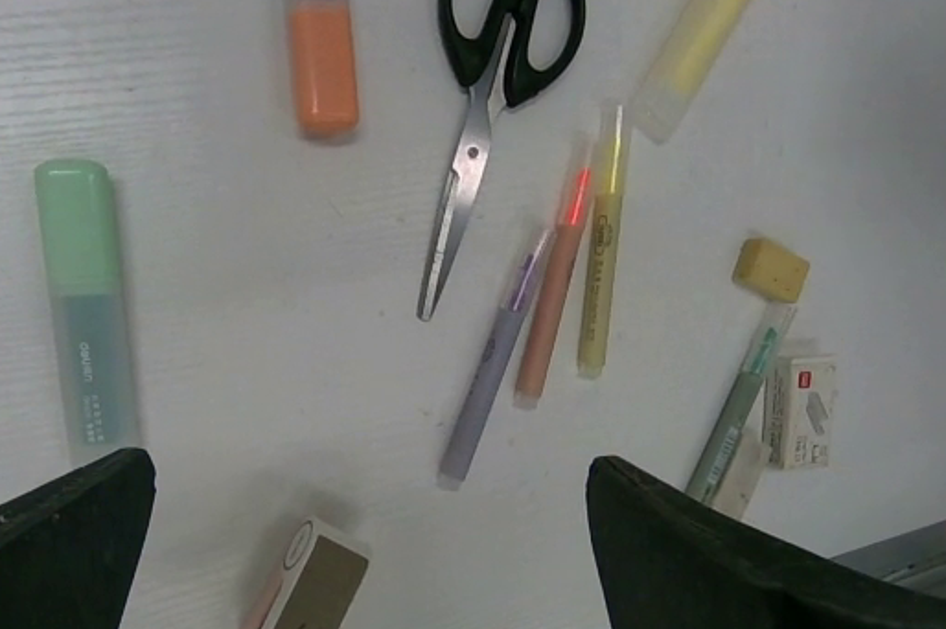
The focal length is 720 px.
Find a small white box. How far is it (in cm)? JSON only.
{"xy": [801, 383], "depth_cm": 35.5}
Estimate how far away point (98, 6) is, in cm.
25.0
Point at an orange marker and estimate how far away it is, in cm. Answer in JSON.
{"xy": [323, 78], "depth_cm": 26.1}
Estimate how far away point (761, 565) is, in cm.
8.7
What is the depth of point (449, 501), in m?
0.316
